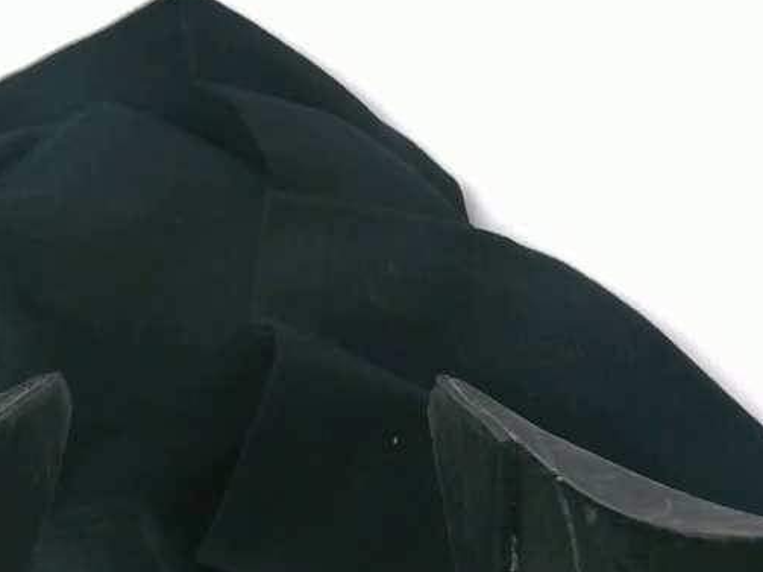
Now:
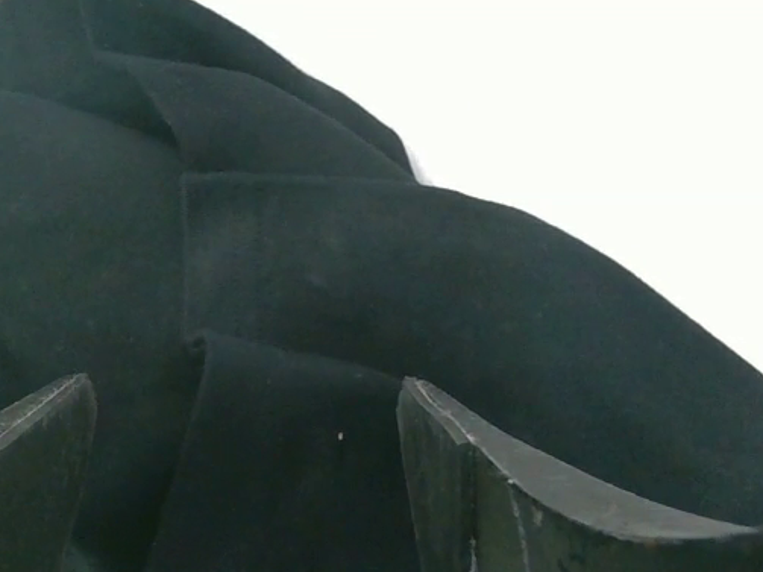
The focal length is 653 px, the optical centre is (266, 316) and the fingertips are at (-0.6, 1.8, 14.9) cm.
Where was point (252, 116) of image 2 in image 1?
[332, 150]
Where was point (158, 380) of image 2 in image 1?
[228, 376]
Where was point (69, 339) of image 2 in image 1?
[148, 326]
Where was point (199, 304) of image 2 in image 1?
[269, 307]
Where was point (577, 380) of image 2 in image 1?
[605, 419]
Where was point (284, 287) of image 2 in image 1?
[346, 301]
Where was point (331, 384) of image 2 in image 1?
[387, 388]
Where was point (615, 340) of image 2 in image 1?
[642, 388]
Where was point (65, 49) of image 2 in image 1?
[170, 75]
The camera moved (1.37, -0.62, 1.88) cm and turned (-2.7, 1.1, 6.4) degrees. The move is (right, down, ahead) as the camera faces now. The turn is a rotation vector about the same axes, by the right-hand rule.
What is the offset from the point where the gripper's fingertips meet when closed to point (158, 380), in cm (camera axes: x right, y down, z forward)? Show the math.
In image 1: (228, 376)
Lens distortion: small
With the camera's turn undone = (228, 376) rotated by (2.7, -1.1, -6.4) degrees = (221, 350)
Shift in x = 221 - 158 = 63 px
Pixels from centre = 221 - 266 = -45 px
Depth = (focal length * move right - pixels from centre * move ahead) / shift = (653 * 1.37 - (-45) * 1.88) / 63 = (894.61 - (-84.6)) / 63 = 979.21 / 63 = 15.5 cm
Right of the camera = (x - centre x) * depth / focal length = (158 - 266) * 15.5 / 653 = -2.6 cm
Down from the camera = (y - centre y) * depth / focal length = (380 - 316) * 15.5 / 653 = 1.5 cm
Offset = (right, down, depth) - fingertips = (-2.6, 1.5, 15.5) - (-0.6, 1.8, 14.9) = (-2.0, -0.3, 0.6) cm
Between the fingers? maybe
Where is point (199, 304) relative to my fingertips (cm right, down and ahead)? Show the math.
In image 1: (269, 307)
Lens distortion: small
With the camera's turn undone = (269, 307) rotated by (2.7, -1.1, -6.4) degrees = (254, 277)
Shift in x = 254 - 199 = 55 px
Pixels from centre = 254 - 266 = -12 px
Depth = (focal length * move right - pixels from centre * move ahead) / shift = (653 * 1.37 - (-12) * 1.88) / 55 = (894.61 - (-22.56)) / 55 = 917.17 / 55 = 16.7 cm
Right of the camera = (x - centre x) * depth / focal length = (199 - 266) * 16.7 / 653 = -1.7 cm
Down from the camera = (y - centre y) * depth / focal length = (304 - 316) * 16.7 / 653 = -0.3 cm
Offset = (right, down, depth) - fingertips = (-1.7, -0.3, 16.7) - (-0.6, 1.8, 14.9) = (-1.1, -2.1, 1.8) cm
Between the fingers? no
